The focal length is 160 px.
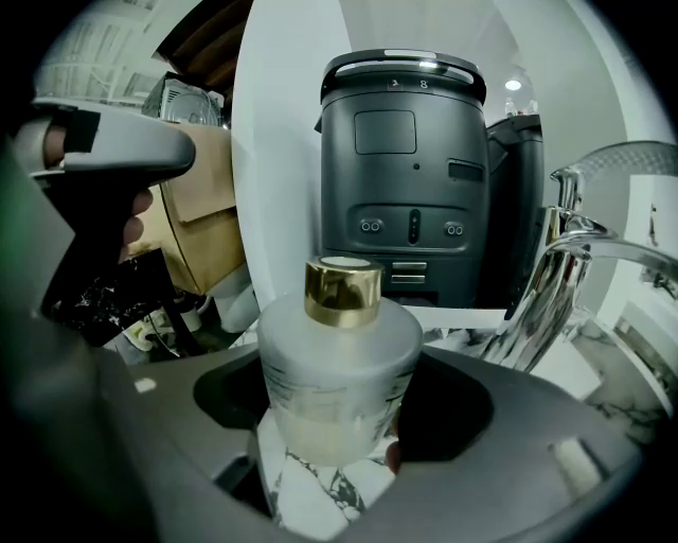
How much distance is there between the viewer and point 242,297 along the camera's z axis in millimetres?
732

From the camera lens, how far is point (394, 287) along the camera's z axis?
471 mm

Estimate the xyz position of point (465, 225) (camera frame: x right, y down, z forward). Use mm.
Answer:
(352, -118, 376)

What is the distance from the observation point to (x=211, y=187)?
0.33m

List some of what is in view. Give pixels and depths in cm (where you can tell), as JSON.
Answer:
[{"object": "dark grey machine", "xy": [407, 180], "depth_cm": 36.3}, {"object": "white marbled sink counter", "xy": [317, 498]}, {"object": "chrome faucet", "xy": [550, 276]}, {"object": "frosted glass bottle", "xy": [339, 360]}]

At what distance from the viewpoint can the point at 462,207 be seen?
35.9cm

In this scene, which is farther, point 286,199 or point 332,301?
point 286,199

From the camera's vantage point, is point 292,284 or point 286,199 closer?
point 286,199

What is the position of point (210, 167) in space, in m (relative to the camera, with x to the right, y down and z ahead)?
(-0.342, -0.267, 0.317)

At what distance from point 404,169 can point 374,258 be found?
250 millimetres

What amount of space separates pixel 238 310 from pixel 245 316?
5.2cm

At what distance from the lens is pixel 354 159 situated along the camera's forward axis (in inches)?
14.79

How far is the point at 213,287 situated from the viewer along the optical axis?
1.383ft

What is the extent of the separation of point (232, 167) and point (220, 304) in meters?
0.65

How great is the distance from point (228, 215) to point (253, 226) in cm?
9.4

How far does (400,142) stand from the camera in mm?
329

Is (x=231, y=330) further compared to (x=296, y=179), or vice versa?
(x=231, y=330)

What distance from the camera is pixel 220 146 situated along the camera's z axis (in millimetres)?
334
